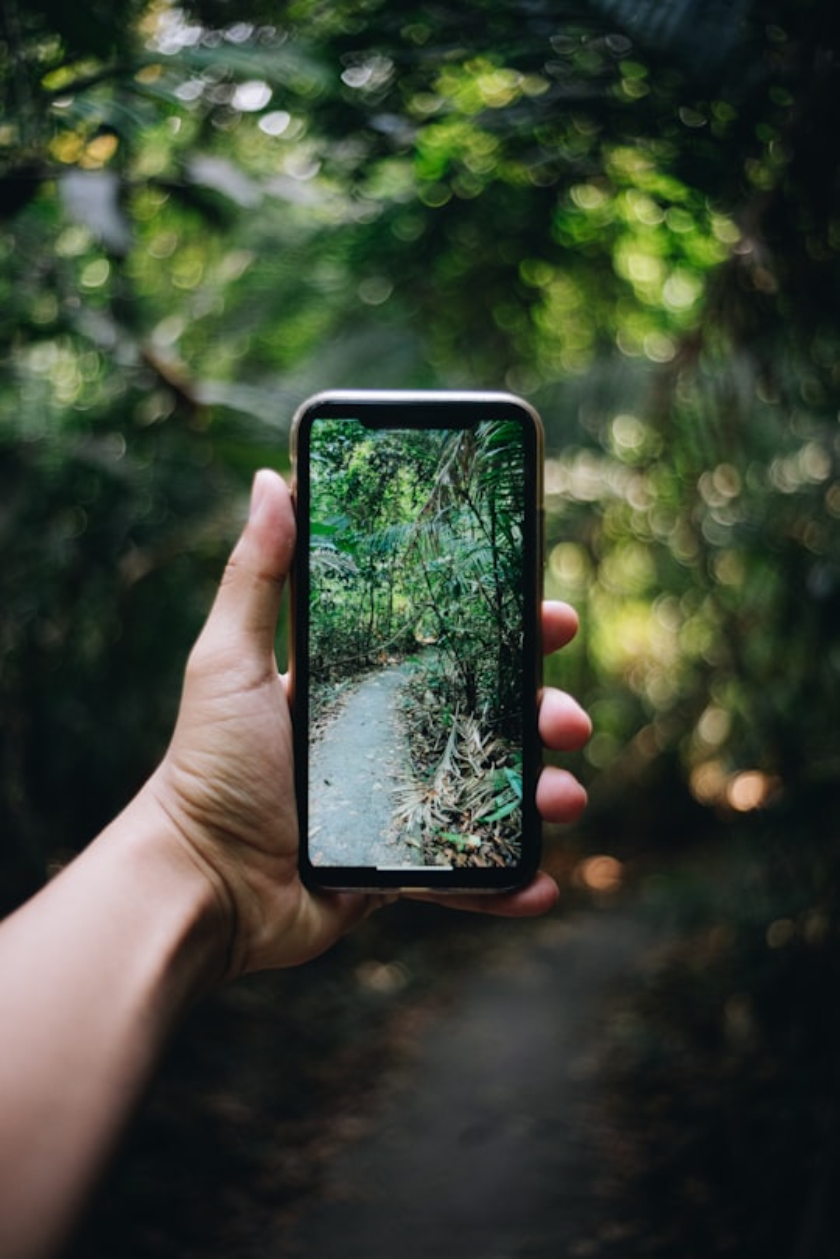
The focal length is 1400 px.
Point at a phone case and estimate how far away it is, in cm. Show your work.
Position in the image: (417, 639)
Edges: (417, 392), (417, 886)
Span in pixels = 886 - 392 = 494 px
True span ≈ 15.1 cm
Distance from the camera = focal length * true span / span in pixels = 1400 * 15.1 / 494 = 42.8 cm
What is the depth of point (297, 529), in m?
0.429
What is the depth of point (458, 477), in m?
0.426
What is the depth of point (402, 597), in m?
0.428
